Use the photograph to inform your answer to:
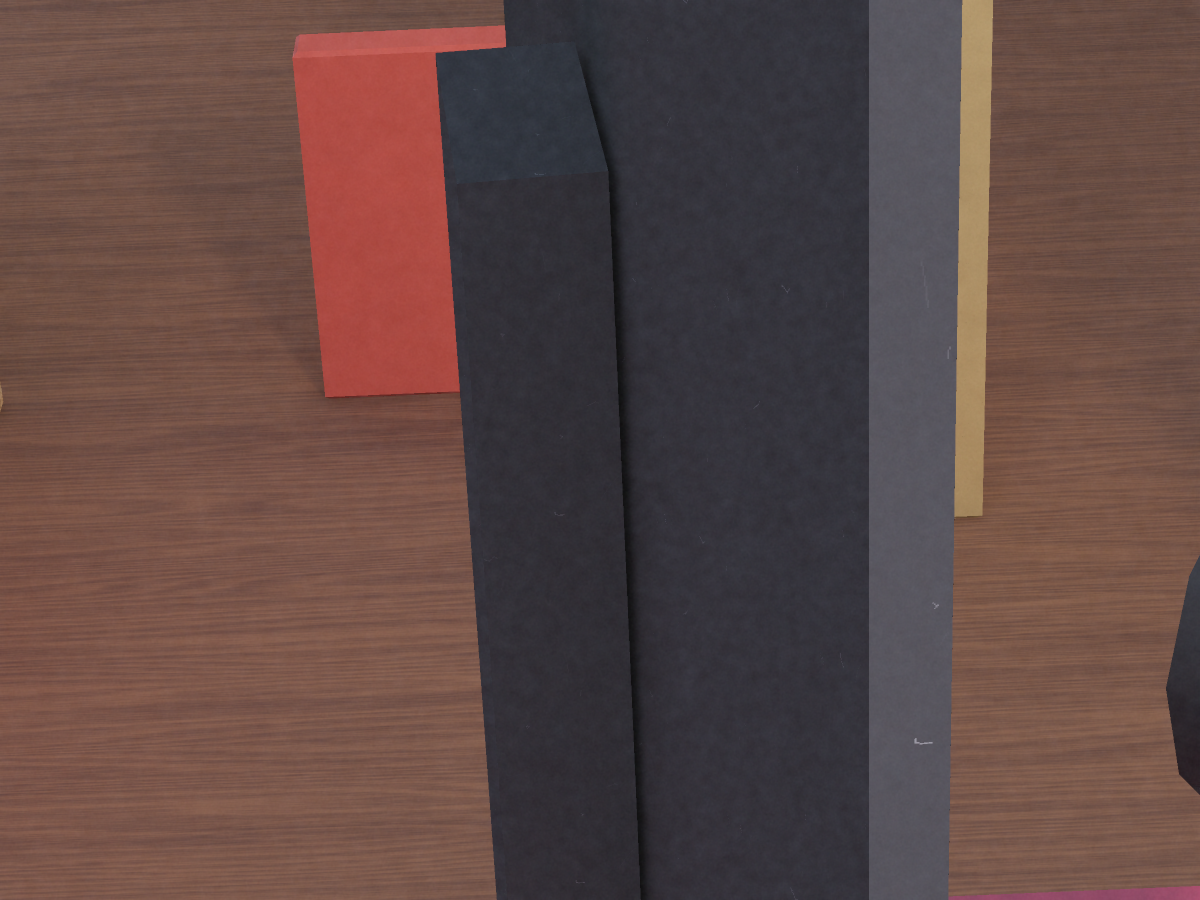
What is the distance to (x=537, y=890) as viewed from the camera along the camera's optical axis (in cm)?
60.5

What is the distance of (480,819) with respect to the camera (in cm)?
241.1

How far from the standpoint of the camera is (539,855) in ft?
1.97

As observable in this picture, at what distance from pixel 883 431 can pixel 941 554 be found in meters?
0.01

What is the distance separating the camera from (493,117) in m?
0.55

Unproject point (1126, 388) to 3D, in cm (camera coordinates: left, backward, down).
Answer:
(-47.6, -293.2, -5.6)

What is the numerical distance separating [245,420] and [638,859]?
2.37m

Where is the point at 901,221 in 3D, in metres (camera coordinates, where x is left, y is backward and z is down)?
(-0.026, -0.284, -0.020)

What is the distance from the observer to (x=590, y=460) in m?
0.56

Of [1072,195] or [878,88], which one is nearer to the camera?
[878,88]

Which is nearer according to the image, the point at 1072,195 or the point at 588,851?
the point at 588,851

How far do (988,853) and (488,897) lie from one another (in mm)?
363

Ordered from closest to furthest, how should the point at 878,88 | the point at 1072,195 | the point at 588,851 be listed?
1. the point at 878,88
2. the point at 588,851
3. the point at 1072,195

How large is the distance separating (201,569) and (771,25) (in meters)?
2.43

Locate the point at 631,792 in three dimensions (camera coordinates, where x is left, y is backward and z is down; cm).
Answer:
(-0.6, -59.7, 6.3)

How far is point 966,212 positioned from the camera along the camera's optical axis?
8.537ft

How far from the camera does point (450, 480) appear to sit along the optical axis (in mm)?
2841

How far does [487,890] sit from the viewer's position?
7.667ft

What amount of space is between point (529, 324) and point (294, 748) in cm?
198.3

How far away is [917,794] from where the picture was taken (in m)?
0.32

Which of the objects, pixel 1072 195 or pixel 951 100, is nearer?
pixel 951 100

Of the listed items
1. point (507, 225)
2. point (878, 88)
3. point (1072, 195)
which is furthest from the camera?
point (1072, 195)

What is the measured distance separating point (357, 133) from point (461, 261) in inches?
91.26
